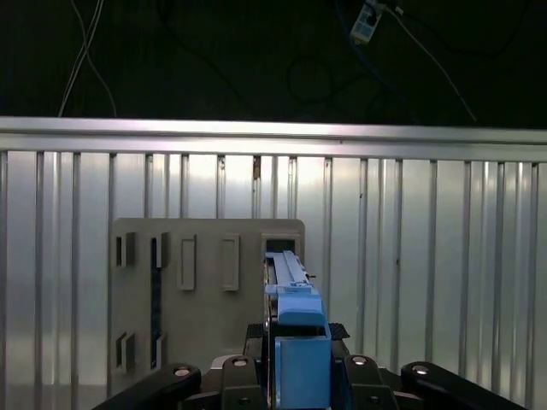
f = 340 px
Question: Which one is deeper in the image, the spot at pixel <195, 327> or the disk at <291, 342>?
Answer: The spot at pixel <195, 327>.

Question: The spot at pixel <355, 374> closer than the spot at pixel <85, 379>? True or false?
Answer: True.

Question: What distance is there between the spot at pixel <195, 327> and the disk at <291, 342>?
Answer: ~27.1 centimeters.

Question: Determine whether the spot at pixel <542, 164> is positioned farther from the camera than the spot at pixel <208, 384>. True or false?
Answer: True.

Question: Estimate the camera's range to the spot at pixel <218, 260>.
Answer: ~36.6 centimeters.

Question: is the camera less than 55 centimeters away from the spot at pixel <491, 366>
True or false?
Answer: True.

Question: Distance between the spot at pixel <208, 384> and the spot at pixel <491, 366> please
Answer: ~40.7 centimeters.

Question: Please determine how far apart the spot at pixel <218, 260> and the spot at pixel <355, 374> are.
Answer: ~27.4 centimeters.

